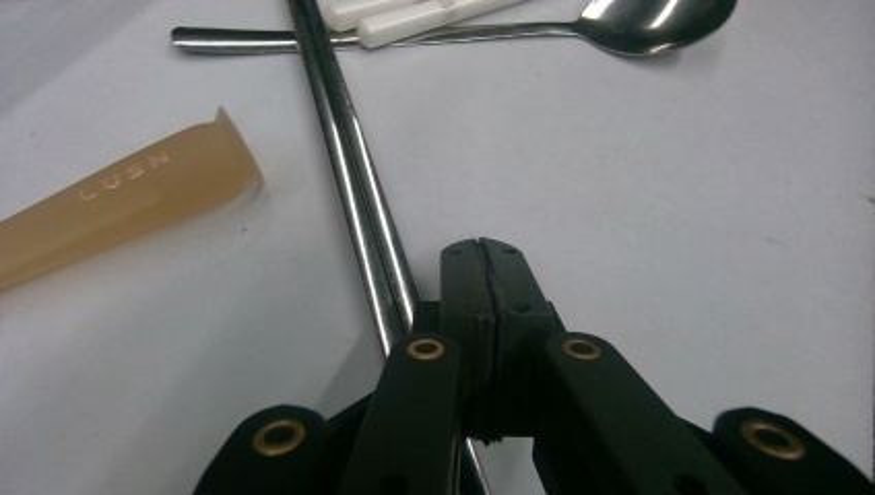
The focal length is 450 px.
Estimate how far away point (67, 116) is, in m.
0.124
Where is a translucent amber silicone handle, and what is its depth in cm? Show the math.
Location: (192, 170)
Opposite edges: (101, 172), (132, 235)
Size in pixels = √((132 − 101)² + (235 − 172)²) = 70 px
Real size ≈ 1.6 cm
Depth = focal length × real size / size in pixels = 450 × 1.6 / 70 = 10.3 cm
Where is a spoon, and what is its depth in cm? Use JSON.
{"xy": [636, 27], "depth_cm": 15.4}
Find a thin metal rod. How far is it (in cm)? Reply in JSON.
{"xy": [384, 267], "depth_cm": 11.2}
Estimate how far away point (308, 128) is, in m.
0.133
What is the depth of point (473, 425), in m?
0.078
